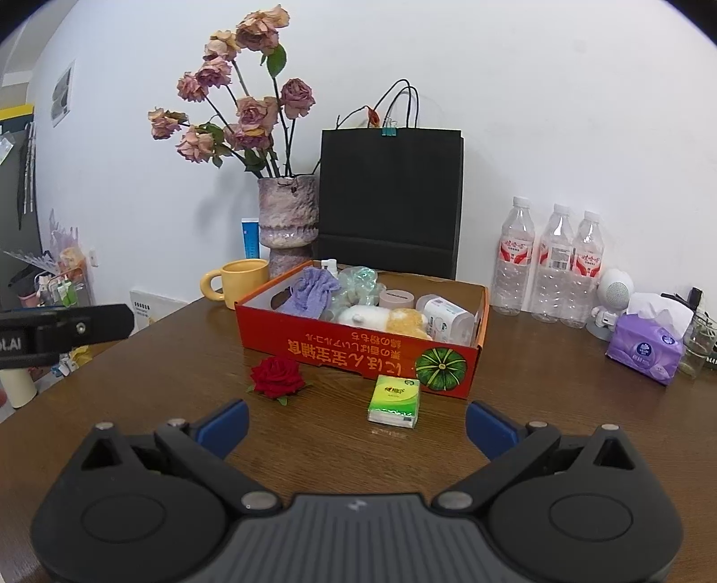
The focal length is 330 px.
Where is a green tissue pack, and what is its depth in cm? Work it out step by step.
Pixel: (394, 400)
Endpoints: (371, 399), (419, 405)
Size in pixels = sqrt((419 - 371)^2 + (405 - 399)^2) = 48 px
Physical size ≈ 5.1 cm
Distance from the camera = focal length * physical size / size in pixels = 330 * 5.1 / 48 = 35.1 cm
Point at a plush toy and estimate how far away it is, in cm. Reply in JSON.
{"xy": [385, 319], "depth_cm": 44.0}
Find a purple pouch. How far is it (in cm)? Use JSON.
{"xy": [312, 292], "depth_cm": 48.9}
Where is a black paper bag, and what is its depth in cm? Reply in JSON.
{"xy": [389, 197], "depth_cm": 53.1}
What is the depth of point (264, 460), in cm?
28.7
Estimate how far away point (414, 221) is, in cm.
53.0
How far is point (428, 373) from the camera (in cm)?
37.1
